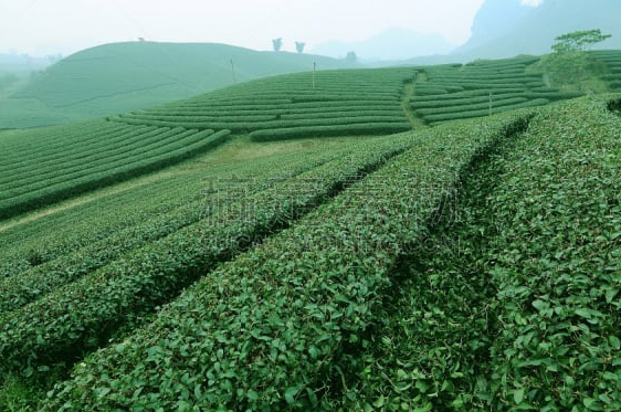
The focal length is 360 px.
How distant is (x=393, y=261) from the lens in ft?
19.2

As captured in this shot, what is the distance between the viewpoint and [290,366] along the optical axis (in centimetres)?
406

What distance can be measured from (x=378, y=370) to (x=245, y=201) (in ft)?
22.7

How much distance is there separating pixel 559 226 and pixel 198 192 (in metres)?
15.6

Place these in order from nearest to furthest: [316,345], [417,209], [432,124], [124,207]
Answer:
[316,345] < [417,209] < [124,207] < [432,124]

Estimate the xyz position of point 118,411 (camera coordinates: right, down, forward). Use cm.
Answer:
(-196, 212, 375)

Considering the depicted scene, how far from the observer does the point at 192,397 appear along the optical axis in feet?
12.5

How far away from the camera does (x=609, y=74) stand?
40.1 meters

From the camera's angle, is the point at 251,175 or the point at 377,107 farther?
the point at 377,107

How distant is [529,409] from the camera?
310 centimetres

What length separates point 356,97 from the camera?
42.9 meters

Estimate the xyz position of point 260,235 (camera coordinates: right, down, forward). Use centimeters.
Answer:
(-120, 73, 875)

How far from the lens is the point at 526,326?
3698mm

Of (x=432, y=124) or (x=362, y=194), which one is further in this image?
(x=432, y=124)

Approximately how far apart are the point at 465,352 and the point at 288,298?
7.91ft

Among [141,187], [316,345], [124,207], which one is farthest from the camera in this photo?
[141,187]

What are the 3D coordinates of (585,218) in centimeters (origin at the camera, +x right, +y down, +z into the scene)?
(393, 18, 493)

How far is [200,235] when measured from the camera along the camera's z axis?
8484 mm

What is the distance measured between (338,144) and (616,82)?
33066mm

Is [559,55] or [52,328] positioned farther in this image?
[559,55]

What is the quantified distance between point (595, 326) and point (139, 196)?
934 inches

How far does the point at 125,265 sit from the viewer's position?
7478mm

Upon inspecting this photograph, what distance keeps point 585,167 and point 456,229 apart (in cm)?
253
